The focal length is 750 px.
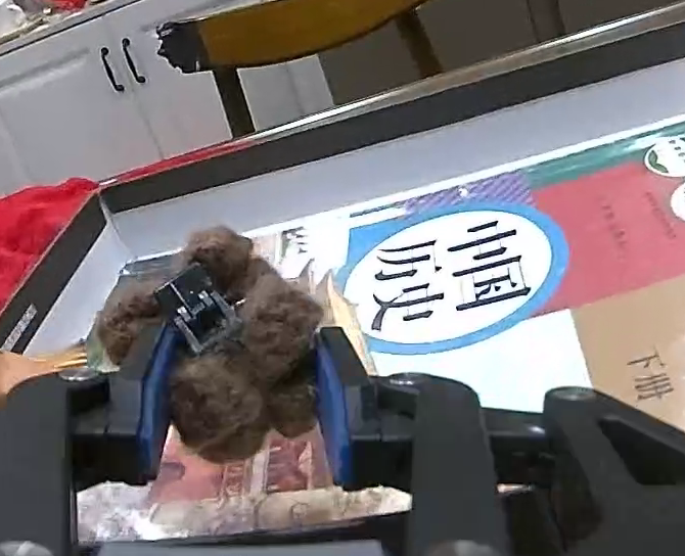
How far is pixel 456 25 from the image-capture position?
1.326 metres

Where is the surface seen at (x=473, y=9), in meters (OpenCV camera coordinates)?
(0.246, -0.476, 1.310)

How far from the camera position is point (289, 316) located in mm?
140

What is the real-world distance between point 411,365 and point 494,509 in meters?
0.160

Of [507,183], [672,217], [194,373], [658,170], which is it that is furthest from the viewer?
[507,183]

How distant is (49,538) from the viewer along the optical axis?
0.063m

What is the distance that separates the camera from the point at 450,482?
76mm

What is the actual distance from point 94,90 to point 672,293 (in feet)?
5.711

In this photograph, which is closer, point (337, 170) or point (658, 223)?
point (658, 223)

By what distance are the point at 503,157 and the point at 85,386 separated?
0.248 meters

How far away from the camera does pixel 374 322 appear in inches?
10.12

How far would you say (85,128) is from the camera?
5.877ft

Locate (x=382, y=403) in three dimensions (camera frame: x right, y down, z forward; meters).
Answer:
(0.006, 0.017, 0.102)

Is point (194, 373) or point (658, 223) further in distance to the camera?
point (658, 223)

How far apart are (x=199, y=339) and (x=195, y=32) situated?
1.009 meters

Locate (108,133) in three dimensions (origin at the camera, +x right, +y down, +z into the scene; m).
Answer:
(-0.574, -0.351, 1.797)

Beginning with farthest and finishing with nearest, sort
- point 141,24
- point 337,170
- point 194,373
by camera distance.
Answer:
point 141,24 → point 337,170 → point 194,373

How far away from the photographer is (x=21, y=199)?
463 millimetres

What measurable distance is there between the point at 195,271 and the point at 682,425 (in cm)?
12.2

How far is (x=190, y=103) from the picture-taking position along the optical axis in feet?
5.778

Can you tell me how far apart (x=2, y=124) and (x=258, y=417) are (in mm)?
1900

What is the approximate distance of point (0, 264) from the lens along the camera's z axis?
1.385 ft

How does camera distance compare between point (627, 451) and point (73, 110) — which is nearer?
point (627, 451)
